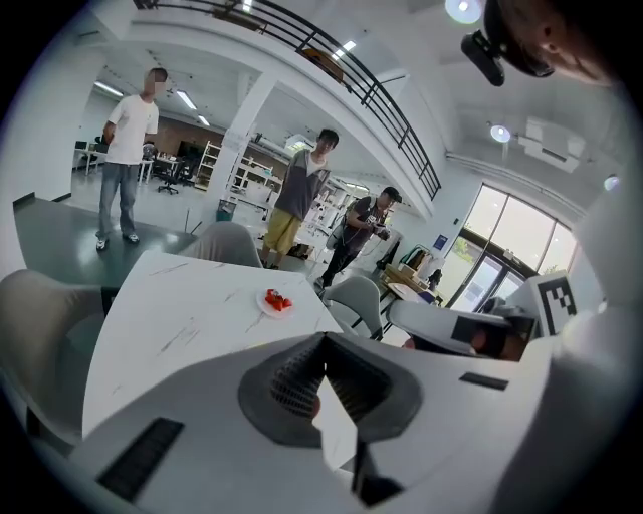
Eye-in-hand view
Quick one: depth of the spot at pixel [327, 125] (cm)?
Around 240.1 centimetres.
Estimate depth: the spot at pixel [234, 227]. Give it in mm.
Around 797 millimetres.
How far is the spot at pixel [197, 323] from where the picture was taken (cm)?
Around 29.5 centimetres.
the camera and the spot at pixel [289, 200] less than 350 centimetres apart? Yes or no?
Yes.
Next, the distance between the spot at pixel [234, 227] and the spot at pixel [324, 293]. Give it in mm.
Around 732 millimetres.
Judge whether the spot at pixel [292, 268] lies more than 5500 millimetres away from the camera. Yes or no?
No.
